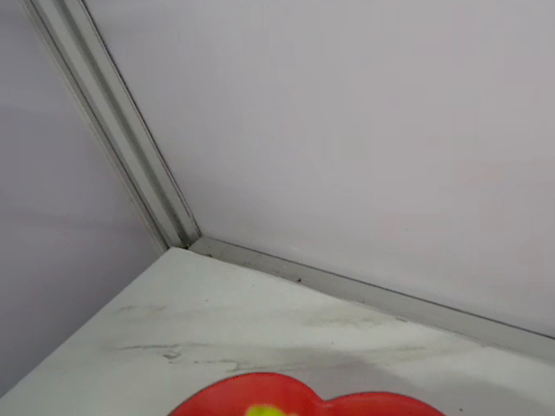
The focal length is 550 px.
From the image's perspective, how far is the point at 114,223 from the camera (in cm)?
53.1

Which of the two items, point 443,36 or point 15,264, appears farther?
point 15,264

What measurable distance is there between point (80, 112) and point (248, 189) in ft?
0.545

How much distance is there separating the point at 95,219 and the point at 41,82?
0.381 feet

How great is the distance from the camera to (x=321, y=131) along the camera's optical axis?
1.147 ft

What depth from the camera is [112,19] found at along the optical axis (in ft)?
1.485

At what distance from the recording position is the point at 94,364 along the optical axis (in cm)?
41.5

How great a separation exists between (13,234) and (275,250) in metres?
0.217

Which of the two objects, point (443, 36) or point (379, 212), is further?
point (379, 212)

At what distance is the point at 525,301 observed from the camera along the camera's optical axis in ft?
0.988

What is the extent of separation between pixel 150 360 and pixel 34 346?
0.160 m

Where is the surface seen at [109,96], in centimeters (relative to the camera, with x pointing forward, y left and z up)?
(49.4, 14.1, 8.6)

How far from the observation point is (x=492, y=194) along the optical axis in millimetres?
280

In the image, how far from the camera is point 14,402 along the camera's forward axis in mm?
416

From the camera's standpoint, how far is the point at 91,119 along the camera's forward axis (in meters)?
0.504

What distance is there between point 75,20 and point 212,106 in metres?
0.139

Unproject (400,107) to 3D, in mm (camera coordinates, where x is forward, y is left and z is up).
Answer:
(294, -66, 48)

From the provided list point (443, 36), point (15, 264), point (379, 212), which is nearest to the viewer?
point (443, 36)

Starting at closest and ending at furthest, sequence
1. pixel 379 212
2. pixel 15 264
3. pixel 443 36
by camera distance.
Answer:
pixel 443 36 → pixel 379 212 → pixel 15 264

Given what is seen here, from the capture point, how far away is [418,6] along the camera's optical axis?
0.257 m

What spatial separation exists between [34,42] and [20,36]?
1.1 centimetres

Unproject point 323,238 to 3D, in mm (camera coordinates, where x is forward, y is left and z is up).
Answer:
(412, -35, -23)
